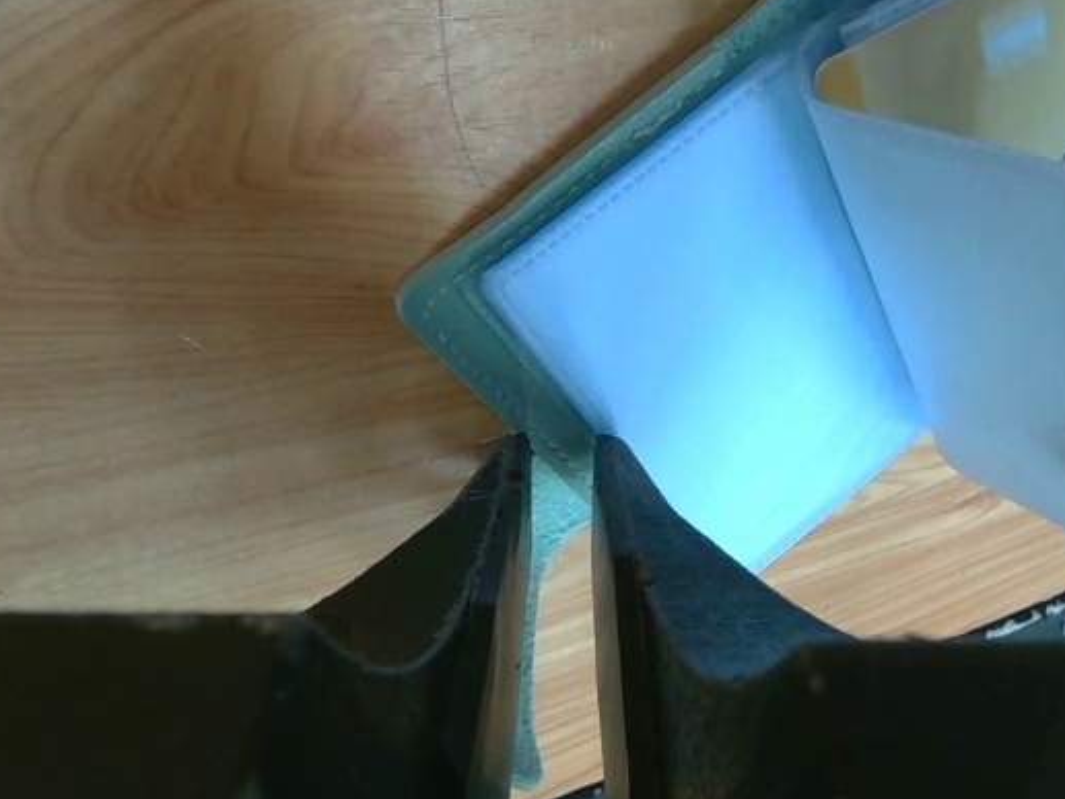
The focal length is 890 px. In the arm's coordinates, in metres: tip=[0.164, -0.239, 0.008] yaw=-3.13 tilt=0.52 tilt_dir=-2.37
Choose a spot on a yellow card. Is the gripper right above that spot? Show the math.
Yellow card: pixel (1063, 64)
Spot straight below the gripper: (549, 435)
Offset right in the image ≈ 0.066 m
Offset up in the image ≈ 0.063 m
Image right, in the arm's axes = (cos(yaw), sin(yaw)) = (cos(-3.13), sin(-3.13)) = (-1.000, -0.012)
Image up, in the arm's axes = (-sin(yaw), cos(yaw)) = (0.012, -1.000)
Move = offset right · image right + offset up · image up = 0.066 · (-1.000, -0.012) + 0.063 · (0.012, -1.000) = (-0.065, -0.064) m
Target = tip + move = (0.164, -0.239) + (-0.065, -0.064) = (0.099, -0.303) m
Distance to move = √((-0.065)² + (-0.064)²) = 0.091 m
Lined up (within 0.02 m)? 0.091 ≥ 0.02, so no
